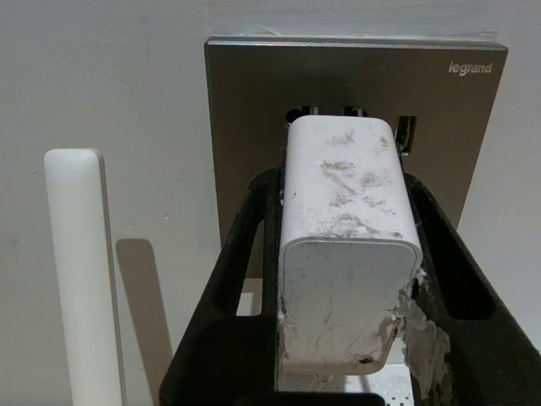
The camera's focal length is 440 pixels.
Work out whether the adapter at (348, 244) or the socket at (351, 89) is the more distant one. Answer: It's the socket.
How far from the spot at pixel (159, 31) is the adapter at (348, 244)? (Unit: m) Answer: It comes to 0.08m.
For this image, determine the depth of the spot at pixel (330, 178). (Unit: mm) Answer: It's about 104mm away.
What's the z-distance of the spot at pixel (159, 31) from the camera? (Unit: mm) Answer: I'd estimate 128mm.
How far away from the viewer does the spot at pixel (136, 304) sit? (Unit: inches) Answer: Around 7in.
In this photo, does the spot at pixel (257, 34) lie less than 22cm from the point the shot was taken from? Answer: Yes.
